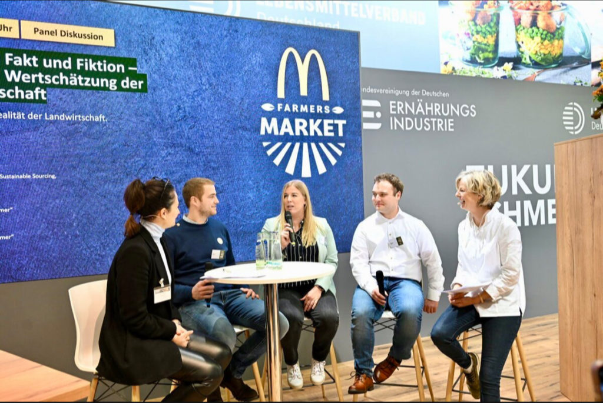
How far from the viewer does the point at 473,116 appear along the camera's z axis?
17.8 ft

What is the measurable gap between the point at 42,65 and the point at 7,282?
1.24 meters

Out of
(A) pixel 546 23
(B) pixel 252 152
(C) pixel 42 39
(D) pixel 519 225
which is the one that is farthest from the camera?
(A) pixel 546 23

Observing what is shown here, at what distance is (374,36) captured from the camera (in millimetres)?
6883

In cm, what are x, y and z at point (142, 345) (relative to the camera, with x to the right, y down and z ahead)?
(-67, 61, 249)

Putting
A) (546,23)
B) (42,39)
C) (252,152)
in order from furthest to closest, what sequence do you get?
(546,23) > (252,152) > (42,39)

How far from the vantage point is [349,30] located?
4.41m

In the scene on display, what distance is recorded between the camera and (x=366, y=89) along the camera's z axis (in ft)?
15.9

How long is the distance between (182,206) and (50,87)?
1.04 meters

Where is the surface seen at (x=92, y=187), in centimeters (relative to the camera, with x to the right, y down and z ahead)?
(-124, -8, 348)

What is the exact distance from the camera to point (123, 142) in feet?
11.8

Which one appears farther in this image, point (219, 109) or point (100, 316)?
point (219, 109)

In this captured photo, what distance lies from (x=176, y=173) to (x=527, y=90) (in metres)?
3.75

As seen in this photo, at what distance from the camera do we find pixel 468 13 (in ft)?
25.2

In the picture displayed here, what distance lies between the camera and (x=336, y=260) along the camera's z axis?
382 centimetres

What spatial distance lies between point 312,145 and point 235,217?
0.80 meters

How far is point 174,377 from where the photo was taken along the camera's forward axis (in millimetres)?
2639

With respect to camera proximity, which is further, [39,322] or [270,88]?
[270,88]

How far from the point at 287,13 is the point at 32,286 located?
4.20 meters

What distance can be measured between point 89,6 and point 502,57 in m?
6.00

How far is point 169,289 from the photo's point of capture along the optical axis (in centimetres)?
265

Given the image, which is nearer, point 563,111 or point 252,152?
point 252,152

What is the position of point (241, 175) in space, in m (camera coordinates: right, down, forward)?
(-0.41, -0.18, 3.96)
